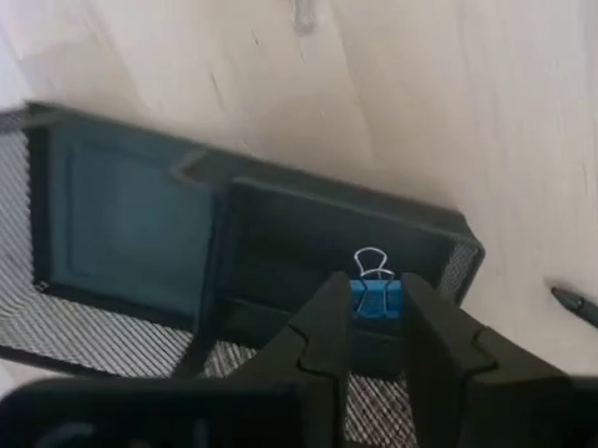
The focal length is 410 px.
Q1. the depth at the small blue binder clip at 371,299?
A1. Roughly 0.098 meters.

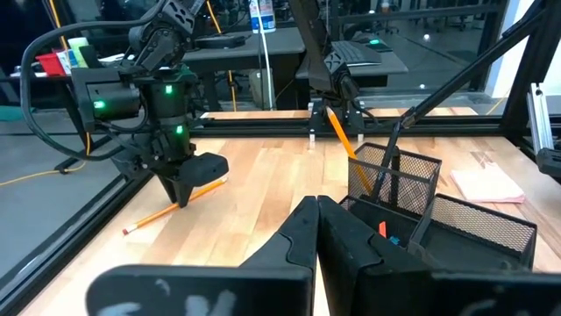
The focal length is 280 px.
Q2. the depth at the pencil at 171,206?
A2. Roughly 0.471 meters.

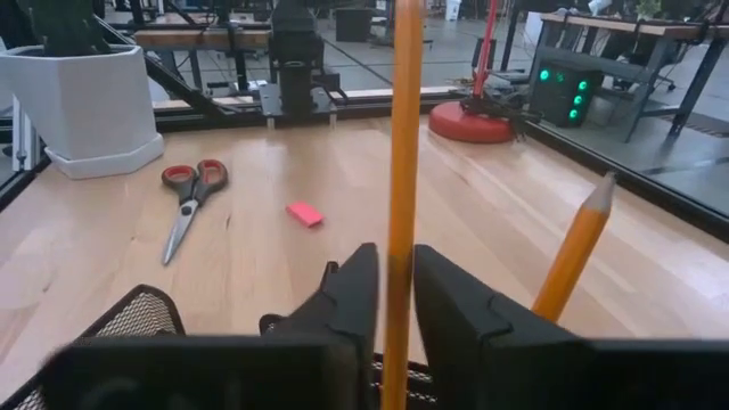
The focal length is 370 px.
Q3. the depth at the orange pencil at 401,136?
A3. Roughly 0.091 meters.

